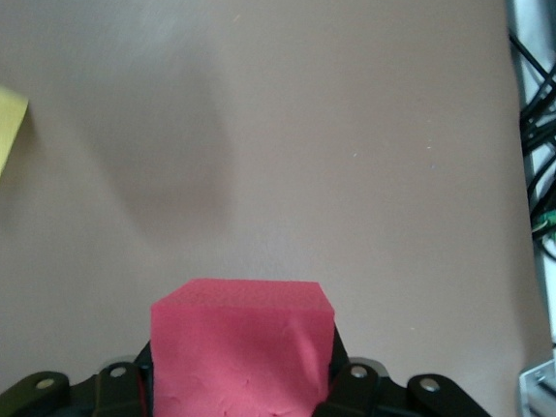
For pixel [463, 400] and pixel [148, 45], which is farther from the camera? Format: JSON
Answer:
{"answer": "pixel [148, 45]"}
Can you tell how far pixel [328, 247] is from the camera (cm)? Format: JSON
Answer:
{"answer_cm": 30.2}
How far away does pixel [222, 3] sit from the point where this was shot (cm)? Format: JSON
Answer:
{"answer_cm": 24.4}
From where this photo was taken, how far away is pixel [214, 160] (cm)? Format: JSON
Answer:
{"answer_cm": 26.5}
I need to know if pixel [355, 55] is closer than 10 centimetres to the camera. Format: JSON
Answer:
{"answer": false}
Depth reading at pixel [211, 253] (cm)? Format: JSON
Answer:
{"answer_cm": 27.9}
